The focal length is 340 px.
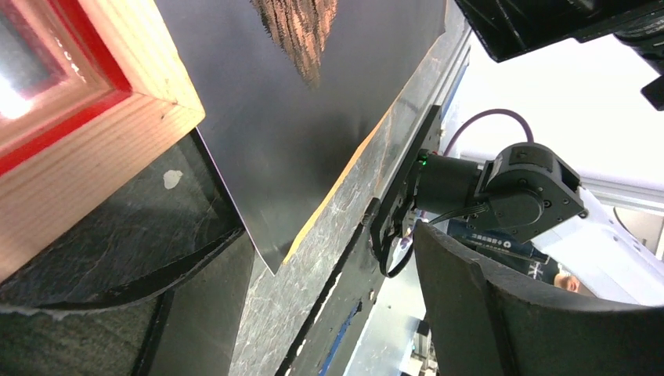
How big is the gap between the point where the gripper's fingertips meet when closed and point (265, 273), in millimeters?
48

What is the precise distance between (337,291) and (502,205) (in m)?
0.160

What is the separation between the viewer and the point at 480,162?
69.5cm

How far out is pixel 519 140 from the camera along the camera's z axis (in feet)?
2.045

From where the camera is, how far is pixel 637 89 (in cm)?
48.4

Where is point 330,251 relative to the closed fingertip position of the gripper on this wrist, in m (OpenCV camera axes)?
(-0.003, 0.025, 0.089)

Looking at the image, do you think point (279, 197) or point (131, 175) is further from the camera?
point (279, 197)

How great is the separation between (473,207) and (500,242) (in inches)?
18.05

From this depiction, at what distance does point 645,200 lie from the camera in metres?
0.570

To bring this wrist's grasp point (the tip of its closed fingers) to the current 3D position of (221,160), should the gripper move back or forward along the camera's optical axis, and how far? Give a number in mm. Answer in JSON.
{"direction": "back", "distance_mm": 31}

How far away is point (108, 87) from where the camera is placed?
0.251ft

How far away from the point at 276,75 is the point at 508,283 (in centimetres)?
10.6

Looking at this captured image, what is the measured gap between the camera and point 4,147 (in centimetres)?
6.5

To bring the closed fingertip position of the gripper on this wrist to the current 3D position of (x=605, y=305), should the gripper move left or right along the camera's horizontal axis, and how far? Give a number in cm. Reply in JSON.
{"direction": "right", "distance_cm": 5.0}

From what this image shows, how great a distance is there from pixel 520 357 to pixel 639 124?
637mm

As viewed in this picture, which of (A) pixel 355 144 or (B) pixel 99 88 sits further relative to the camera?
(A) pixel 355 144

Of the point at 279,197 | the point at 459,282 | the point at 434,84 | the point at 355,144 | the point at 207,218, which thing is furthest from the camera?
the point at 434,84

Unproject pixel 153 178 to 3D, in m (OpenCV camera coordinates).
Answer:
(-0.057, -0.003, 0.105)

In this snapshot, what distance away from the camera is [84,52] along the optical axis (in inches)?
2.87

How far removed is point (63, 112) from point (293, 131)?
89 mm

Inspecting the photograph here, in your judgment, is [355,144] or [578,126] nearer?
[355,144]

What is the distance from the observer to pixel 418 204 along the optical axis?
1.155 feet

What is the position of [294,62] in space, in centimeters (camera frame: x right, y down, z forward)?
(-1.8, -5.2, 13.9)

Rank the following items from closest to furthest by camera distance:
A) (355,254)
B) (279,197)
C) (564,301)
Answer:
(564,301) < (279,197) < (355,254)

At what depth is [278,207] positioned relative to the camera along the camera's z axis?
0.521ft

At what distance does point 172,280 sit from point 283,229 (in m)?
0.084

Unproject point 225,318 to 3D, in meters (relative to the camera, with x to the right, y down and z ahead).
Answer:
(-0.037, 0.043, 0.112)
